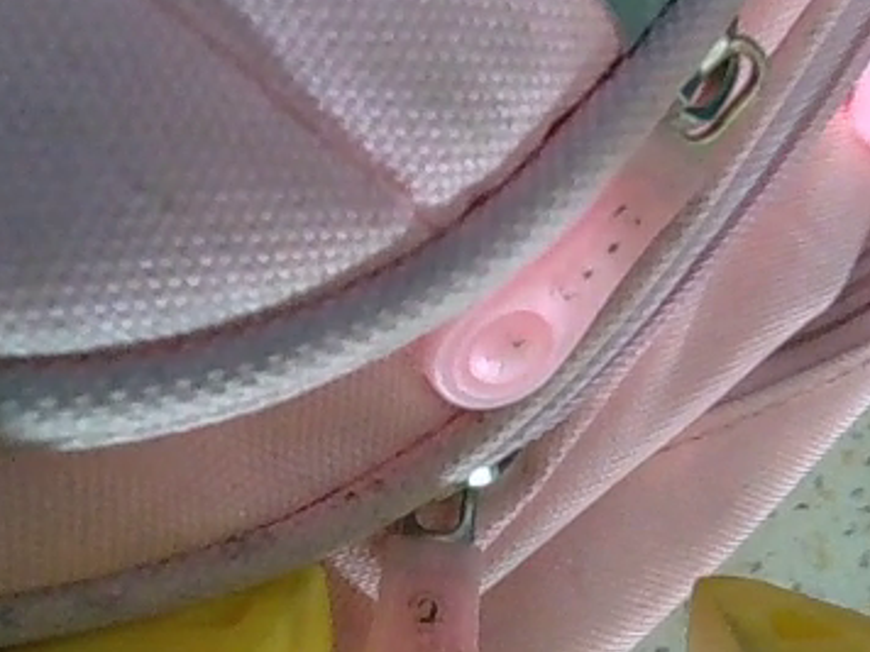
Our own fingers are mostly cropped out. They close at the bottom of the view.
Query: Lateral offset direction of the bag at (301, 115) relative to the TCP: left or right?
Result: left
